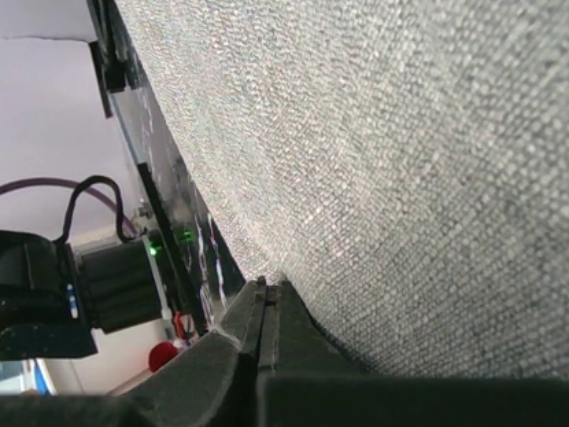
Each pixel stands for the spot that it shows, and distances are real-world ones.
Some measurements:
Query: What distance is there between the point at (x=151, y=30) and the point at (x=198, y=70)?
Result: About 0.034 meters.
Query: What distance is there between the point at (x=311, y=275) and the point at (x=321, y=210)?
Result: About 0.019 meters.
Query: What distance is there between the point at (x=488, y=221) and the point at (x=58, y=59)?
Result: About 0.620 meters.
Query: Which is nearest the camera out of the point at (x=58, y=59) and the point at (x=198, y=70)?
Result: The point at (x=198, y=70).
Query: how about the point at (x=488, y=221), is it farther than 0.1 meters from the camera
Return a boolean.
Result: False
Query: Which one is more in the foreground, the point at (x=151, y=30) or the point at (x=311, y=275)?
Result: The point at (x=311, y=275).
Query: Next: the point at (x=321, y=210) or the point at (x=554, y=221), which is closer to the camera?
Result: The point at (x=554, y=221).
